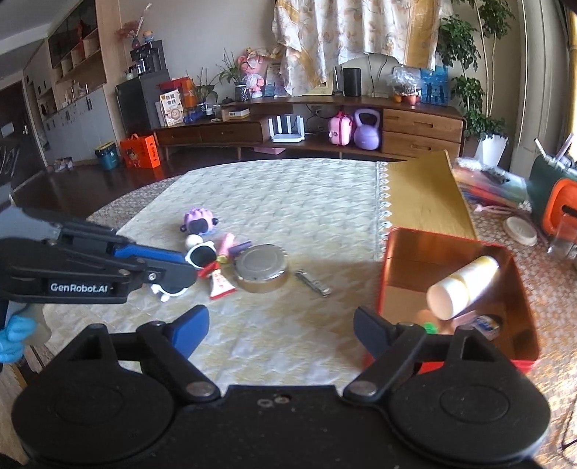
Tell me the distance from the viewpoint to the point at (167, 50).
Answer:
Depth: 206.0 cm.
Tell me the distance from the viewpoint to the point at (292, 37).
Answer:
Depth: 152.9 cm.
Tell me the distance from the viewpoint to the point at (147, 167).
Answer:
Depth: 234.5 cm.
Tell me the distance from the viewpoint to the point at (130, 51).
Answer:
Depth: 209.1 cm.
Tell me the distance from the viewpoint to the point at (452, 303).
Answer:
Depth: 25.0 cm.
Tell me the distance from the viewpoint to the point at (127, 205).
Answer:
Depth: 63.9 cm.
